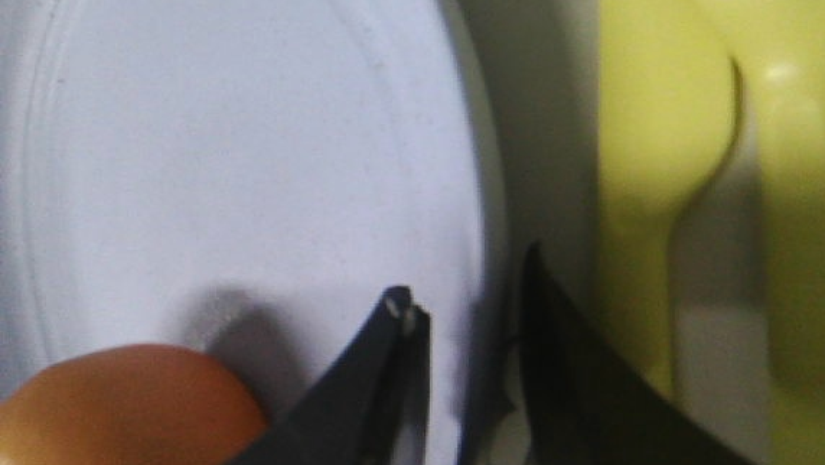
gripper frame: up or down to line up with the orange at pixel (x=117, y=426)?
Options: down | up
down
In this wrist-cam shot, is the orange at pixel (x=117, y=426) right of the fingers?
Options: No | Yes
No
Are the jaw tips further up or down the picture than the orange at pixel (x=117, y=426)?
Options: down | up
up
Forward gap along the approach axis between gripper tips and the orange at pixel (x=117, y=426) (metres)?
0.012m.
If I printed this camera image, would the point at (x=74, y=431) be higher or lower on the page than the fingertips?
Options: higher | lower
lower
